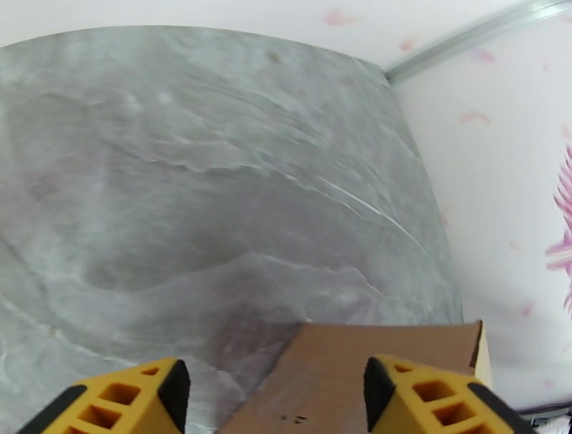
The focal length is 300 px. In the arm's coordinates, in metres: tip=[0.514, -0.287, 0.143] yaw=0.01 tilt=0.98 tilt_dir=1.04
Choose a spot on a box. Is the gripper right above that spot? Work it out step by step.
Box: pixel (312, 392)
Where the gripper would land: (166, 338)
Offset right in the picture ~ 0.089 m
Offset up in the picture ~ -0.038 m
Picture right, in the arm's axes = (cos(yaw), sin(yaw)) = (cos(0.01), sin(0.01)) = (1.000, 0.010)
Picture up, in the arm's axes = (-sin(yaw), cos(yaw)) = (-0.010, 1.000)
Move = offset right * picture right + offset up * picture up = 0.089 * (1.000, 0.010) + (-0.038) * (-0.010, 1.000) = (0.089, -0.037) m
Target = tip + move = (0.514, -0.287) + (0.089, -0.037) = (0.603, -0.324) m
Length of the move = sqrt(0.089**2 + (-0.037)**2) = 0.096 m
Lined up (within 0.02 m)? 0.096 >= 0.02, so no
